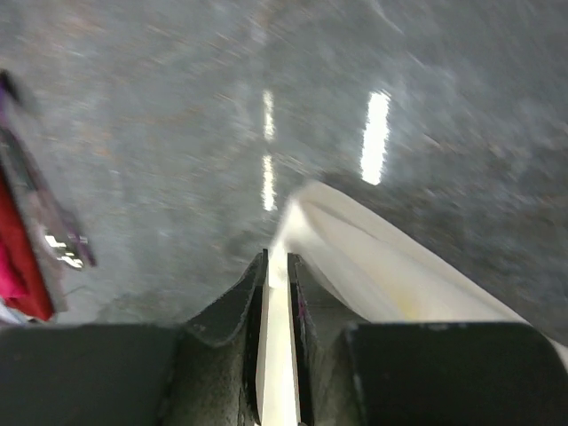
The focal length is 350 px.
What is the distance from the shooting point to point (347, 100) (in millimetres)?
139

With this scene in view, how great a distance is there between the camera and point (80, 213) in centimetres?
32.7

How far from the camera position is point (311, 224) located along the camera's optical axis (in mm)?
166

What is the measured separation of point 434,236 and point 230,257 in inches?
4.83

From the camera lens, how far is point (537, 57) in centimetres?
10.1

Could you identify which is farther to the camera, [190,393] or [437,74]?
[437,74]

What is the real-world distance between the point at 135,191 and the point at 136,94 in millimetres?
72

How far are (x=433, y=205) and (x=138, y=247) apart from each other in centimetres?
23.2

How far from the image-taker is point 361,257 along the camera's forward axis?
0.532 feet

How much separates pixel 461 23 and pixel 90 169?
281 mm

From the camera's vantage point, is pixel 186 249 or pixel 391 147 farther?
pixel 186 249

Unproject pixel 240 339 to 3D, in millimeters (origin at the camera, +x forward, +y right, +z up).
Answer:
(64, -8, -23)

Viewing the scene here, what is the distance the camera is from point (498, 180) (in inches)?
4.59

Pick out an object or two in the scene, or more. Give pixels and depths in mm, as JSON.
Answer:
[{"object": "napkin", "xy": [390, 271], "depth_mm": 156}]

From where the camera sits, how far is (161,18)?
184mm

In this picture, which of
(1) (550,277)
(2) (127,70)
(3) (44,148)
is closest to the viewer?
(1) (550,277)

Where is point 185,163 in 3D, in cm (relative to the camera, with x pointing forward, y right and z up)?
(21.1, -5.9, 3.0)

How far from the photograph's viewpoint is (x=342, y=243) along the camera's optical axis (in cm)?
16.4
